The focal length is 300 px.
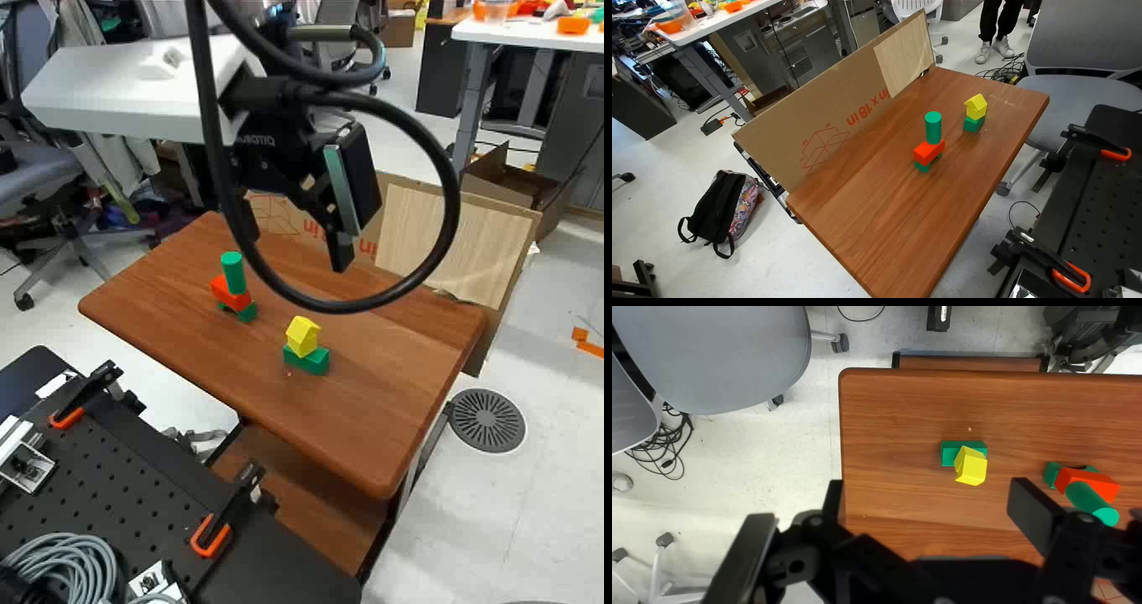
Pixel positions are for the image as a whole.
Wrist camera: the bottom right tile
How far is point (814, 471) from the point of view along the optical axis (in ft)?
4.68

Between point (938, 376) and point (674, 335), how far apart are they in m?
0.65

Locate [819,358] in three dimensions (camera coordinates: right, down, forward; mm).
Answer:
(-232, -386, 1206)

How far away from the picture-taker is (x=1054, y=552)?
0.09 meters

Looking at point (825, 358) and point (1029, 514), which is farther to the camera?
point (825, 358)

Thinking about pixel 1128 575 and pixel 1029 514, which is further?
pixel 1029 514

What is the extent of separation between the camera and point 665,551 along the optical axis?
1.82 metres

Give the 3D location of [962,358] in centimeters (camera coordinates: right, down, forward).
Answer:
(29.5, -34.3, 106.8)

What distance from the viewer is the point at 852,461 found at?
49.1 cm

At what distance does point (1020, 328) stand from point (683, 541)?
6.596 ft

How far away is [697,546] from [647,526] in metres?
0.31

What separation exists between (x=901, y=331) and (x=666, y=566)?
76.55 inches

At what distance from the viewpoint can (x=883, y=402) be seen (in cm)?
44.6

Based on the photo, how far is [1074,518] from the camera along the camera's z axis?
0.382ft

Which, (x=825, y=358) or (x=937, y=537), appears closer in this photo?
(x=937, y=537)

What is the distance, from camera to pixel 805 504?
152.0cm

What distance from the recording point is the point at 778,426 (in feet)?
4.45

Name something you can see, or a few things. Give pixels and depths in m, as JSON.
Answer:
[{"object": "green block", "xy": [1092, 504], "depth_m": 0.352}, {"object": "grey chair", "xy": [715, 355], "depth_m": 0.729}]
